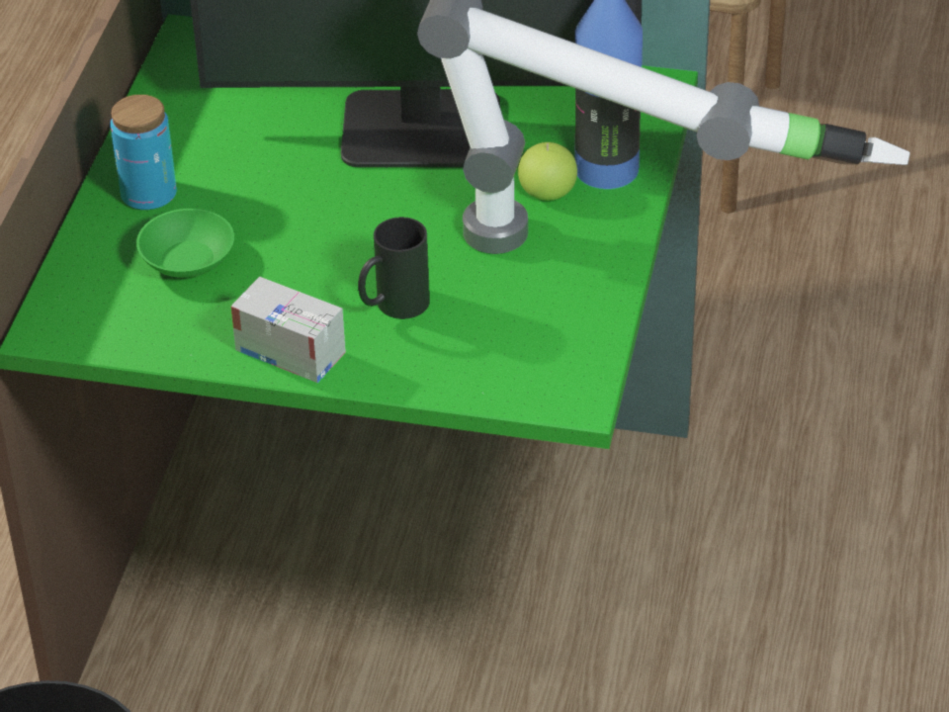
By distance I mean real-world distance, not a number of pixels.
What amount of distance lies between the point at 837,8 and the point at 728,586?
61.12 inches

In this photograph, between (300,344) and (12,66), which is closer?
(300,344)

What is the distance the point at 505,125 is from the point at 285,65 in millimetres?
368

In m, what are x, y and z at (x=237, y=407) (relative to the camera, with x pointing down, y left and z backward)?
(0.086, 0.392, -4.371)

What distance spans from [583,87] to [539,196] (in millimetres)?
308

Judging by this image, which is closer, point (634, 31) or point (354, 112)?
point (634, 31)

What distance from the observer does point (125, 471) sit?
13.255ft

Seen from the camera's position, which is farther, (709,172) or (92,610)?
(709,172)

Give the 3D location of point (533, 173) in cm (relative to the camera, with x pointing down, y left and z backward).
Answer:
(-24.5, -7.9, -354.5)

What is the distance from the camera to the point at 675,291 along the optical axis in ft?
13.417

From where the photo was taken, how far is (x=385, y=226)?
3.390m

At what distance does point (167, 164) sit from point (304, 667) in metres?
0.840

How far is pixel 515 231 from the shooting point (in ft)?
11.464

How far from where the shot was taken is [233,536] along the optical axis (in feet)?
13.634

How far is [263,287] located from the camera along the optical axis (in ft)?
11.008

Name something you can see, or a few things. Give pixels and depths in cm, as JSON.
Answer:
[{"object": "monitor", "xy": [366, 59], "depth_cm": 362.4}, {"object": "jar", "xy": [142, 152], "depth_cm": 352.0}]

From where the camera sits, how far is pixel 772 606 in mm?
4025

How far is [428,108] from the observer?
12.108 feet
